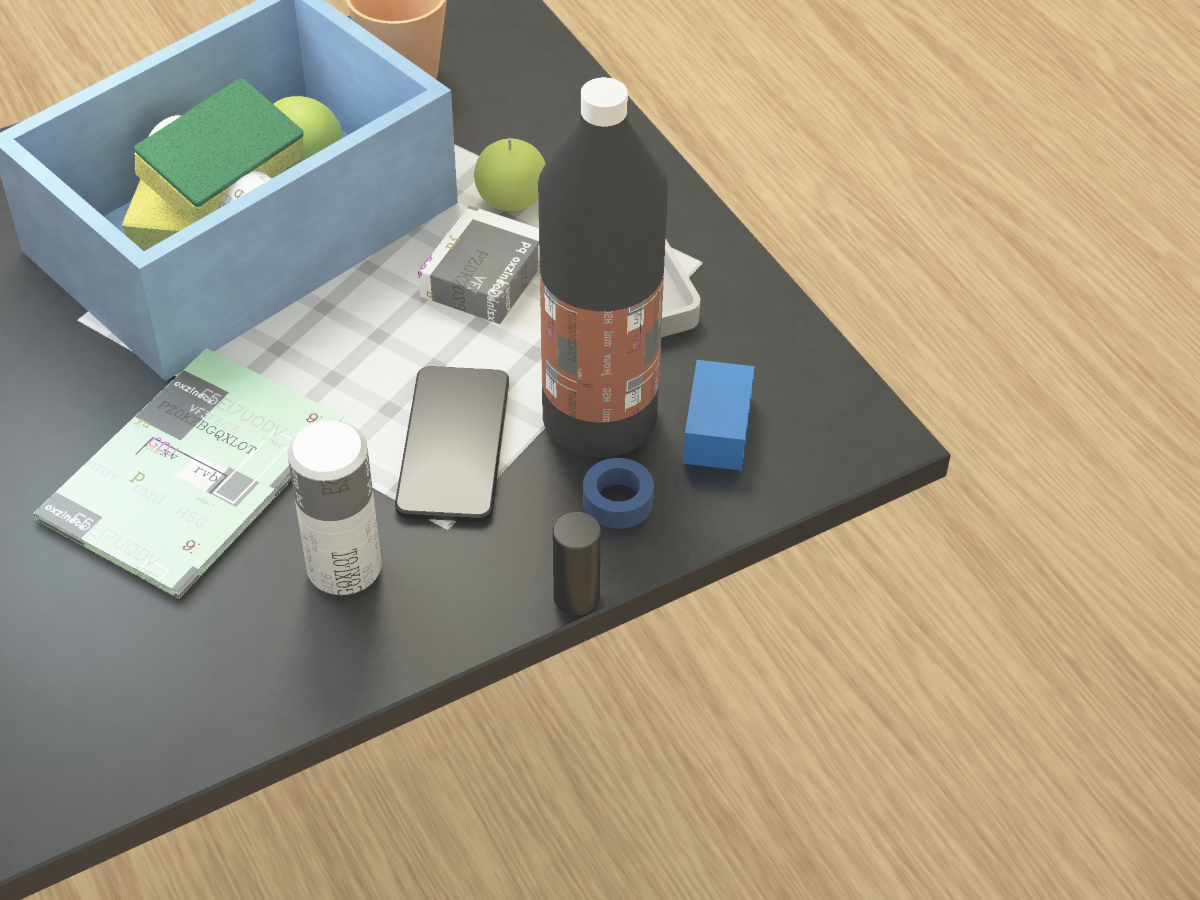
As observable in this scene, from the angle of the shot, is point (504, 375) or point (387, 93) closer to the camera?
point (504, 375)

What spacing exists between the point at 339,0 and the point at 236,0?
0.537 feet

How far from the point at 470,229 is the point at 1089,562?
1.119 meters

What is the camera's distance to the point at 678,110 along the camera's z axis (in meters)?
2.966

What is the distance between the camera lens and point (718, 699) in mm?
2273

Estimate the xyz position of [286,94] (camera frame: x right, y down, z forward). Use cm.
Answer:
(-27.3, -31.0, 171.8)

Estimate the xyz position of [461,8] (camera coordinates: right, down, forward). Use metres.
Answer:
(-0.130, -0.413, 1.842)

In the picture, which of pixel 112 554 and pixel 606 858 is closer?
pixel 112 554

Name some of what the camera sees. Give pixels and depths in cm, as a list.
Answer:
- book (185, 473): 145.3 cm
- sponge (217, 149): 155.5 cm

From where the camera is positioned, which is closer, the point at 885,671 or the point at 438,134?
the point at 438,134

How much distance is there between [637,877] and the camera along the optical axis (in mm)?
2122

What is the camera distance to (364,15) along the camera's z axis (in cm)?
168.7

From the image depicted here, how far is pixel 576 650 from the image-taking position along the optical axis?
231.6 centimetres

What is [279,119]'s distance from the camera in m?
1.582

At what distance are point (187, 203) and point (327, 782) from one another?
34.17 inches

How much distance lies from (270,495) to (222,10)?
73.13 inches

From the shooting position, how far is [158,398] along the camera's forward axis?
150.2cm

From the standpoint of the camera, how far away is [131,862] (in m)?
2.128
